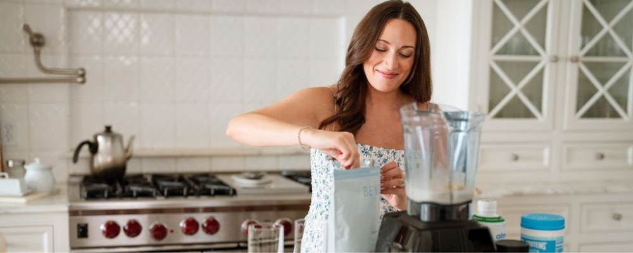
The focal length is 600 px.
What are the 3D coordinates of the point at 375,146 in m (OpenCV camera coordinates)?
(0.16, 0.05, 1.64)

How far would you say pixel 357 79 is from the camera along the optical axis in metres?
1.61

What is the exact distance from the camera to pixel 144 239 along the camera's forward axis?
2.28 m

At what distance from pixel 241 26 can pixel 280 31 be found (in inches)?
7.5

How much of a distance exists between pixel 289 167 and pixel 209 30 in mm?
780

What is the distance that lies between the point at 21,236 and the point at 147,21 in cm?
112

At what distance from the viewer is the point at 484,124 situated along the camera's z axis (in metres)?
2.65

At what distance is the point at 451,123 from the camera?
38.4 inches

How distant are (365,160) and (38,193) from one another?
1.42 meters

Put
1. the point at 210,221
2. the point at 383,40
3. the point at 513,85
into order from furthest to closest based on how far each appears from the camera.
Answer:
the point at 513,85 > the point at 210,221 > the point at 383,40

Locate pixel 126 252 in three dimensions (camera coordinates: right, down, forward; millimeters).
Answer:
(-704, 469, 2240)

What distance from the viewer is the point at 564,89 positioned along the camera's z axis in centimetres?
278

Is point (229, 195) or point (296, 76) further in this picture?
point (296, 76)

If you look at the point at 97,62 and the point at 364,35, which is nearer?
the point at 364,35

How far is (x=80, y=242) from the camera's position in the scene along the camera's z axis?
88.4 inches

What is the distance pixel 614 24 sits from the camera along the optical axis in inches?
110

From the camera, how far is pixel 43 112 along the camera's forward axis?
108 inches

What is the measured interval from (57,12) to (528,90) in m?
2.16

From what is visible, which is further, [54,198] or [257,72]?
[257,72]

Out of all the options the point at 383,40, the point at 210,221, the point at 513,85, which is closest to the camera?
the point at 383,40

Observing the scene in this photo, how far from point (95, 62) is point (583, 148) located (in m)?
2.32

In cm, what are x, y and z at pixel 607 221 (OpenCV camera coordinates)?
(136, 44, 280)

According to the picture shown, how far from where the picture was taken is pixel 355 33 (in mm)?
1506
